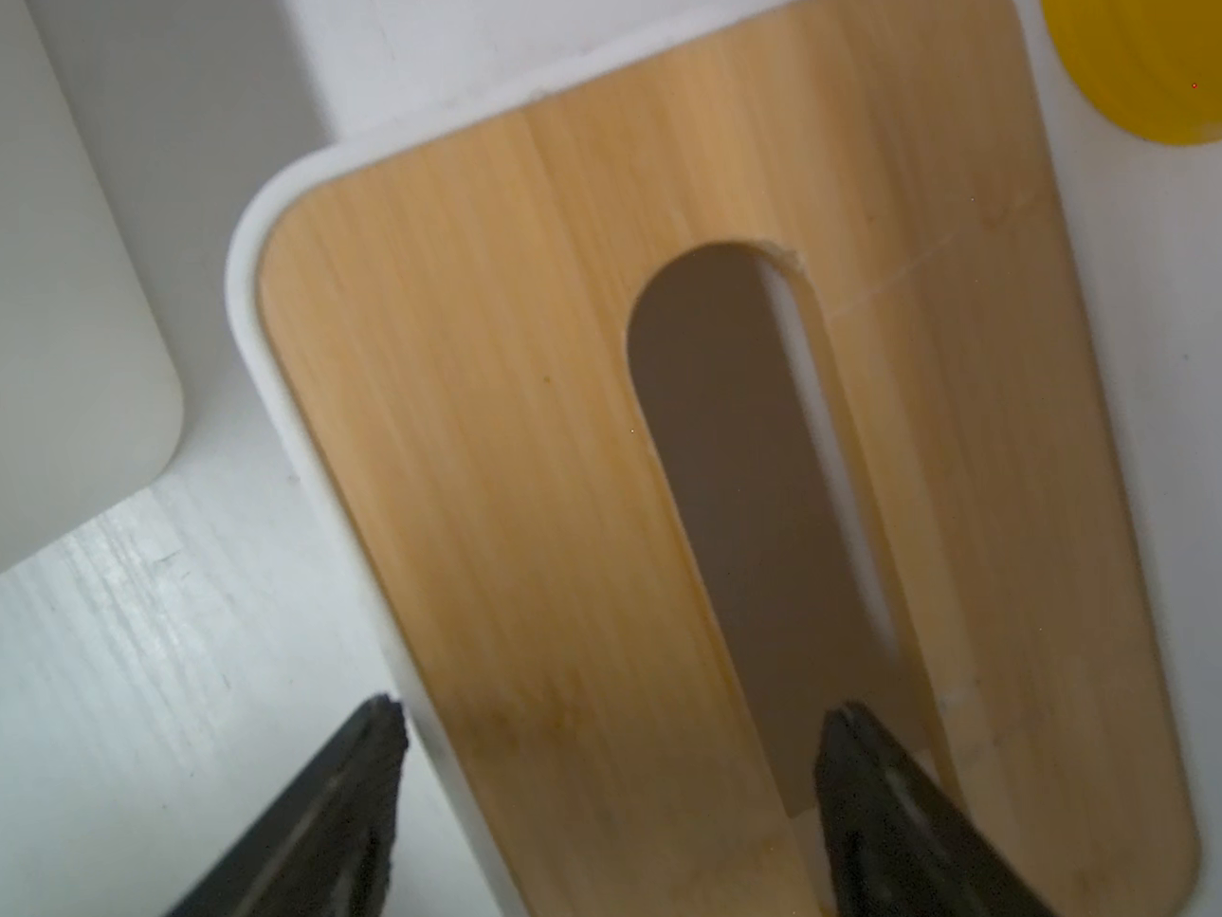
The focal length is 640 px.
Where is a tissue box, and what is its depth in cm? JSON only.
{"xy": [522, 398], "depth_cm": 8.7}
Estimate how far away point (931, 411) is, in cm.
9.9
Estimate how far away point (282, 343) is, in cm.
8.1
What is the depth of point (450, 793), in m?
0.092
